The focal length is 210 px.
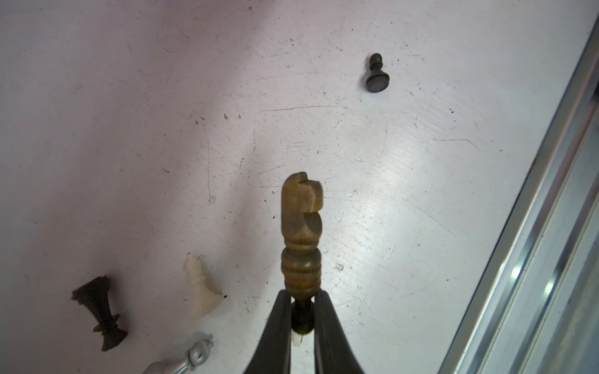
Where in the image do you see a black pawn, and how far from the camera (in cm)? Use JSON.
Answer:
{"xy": [376, 76], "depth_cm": 14.0}

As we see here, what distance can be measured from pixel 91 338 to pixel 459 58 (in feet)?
1.048

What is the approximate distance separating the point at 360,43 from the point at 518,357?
0.821 ft

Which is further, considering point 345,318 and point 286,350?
point 345,318

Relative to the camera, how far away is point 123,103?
0.143 metres

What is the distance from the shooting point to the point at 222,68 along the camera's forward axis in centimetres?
14.7

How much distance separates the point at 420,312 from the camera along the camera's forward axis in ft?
0.504

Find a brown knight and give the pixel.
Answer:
[300, 223]

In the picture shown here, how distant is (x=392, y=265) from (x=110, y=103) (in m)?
0.224

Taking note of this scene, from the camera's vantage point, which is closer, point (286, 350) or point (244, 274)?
point (286, 350)

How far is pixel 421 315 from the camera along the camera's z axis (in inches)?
6.05

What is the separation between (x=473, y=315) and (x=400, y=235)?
3.16 inches

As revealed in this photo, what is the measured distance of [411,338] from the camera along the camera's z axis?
15.3 cm

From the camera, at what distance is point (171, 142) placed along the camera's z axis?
14.4 cm

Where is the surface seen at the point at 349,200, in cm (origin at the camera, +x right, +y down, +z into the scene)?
(3.5, 1.1, 15.1)

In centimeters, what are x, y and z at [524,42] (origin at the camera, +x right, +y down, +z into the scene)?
(17.4, -10.2, 16.2)

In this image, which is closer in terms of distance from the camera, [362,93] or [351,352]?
[351,352]

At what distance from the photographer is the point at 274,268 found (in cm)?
14.7

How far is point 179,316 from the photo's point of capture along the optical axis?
14.2cm
